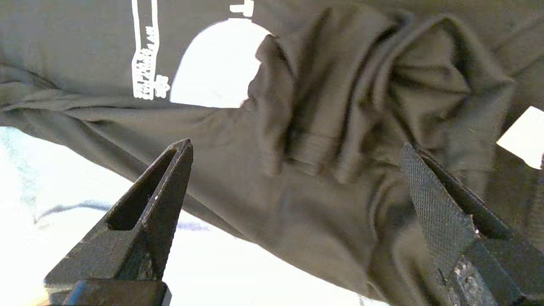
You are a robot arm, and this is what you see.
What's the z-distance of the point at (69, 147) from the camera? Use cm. About 33.9 centimetres from the camera.
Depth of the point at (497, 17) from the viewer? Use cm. Roughly 15.0 centimetres from the viewpoint.
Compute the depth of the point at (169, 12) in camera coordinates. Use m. About 0.250 metres from the camera.
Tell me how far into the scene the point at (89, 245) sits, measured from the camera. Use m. 0.067 metres or so.
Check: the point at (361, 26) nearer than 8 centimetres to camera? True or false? False
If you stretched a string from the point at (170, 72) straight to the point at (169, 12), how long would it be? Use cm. Best guess: 5.3 centimetres.
